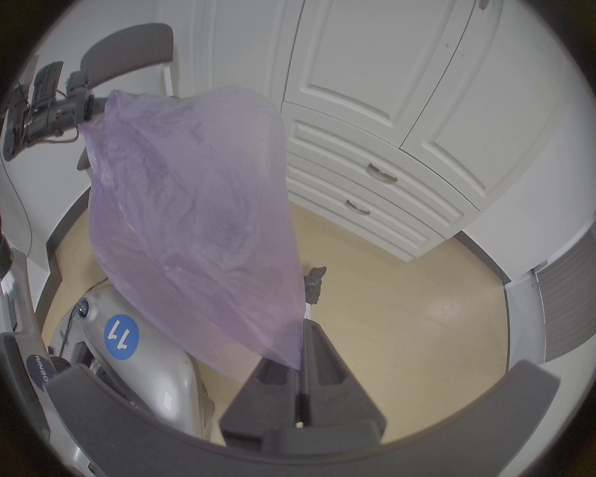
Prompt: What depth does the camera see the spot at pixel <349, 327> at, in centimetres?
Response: 54.0

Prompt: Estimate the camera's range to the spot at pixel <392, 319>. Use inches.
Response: 23.0

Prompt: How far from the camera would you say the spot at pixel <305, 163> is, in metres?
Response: 0.589

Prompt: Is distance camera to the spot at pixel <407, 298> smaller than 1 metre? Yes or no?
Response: Yes.

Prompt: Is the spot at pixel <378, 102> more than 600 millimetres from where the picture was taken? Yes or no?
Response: No.

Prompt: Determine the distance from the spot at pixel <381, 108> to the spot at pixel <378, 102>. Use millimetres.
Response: 19

